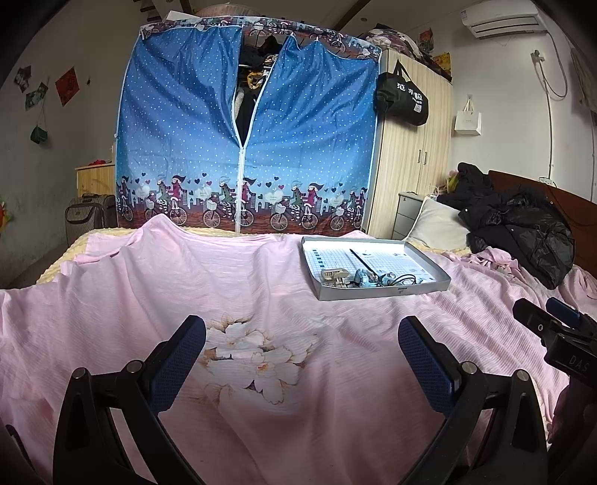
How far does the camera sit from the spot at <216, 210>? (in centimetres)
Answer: 115 centimetres
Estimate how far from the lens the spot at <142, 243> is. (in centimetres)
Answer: 44 centimetres
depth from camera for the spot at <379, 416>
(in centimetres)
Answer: 18 centimetres
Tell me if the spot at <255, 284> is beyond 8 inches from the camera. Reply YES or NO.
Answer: YES
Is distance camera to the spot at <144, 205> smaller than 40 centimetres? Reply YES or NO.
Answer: NO
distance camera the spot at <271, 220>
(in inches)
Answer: 49 inches
